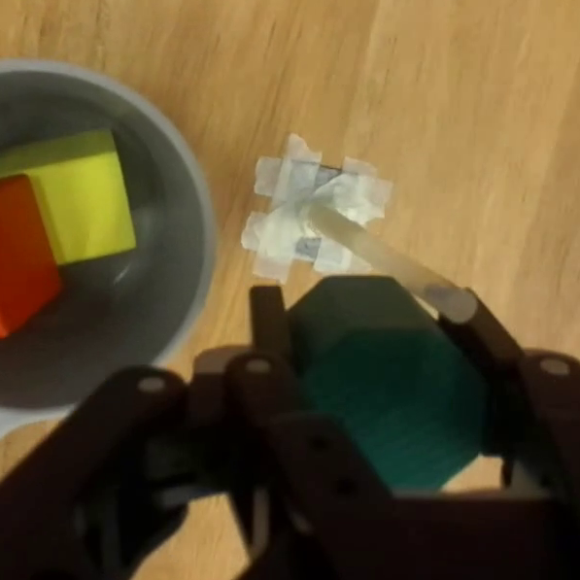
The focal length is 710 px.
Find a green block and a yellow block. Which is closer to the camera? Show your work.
Green block: pixel (391, 380), depth ≈ 13.5 cm
Yellow block: pixel (71, 166), depth ≈ 19.0 cm
Comparison: 13.5 < 19.0
Closer: green block
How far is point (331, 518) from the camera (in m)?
0.082
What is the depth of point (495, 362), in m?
0.134
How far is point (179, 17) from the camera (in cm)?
22.0
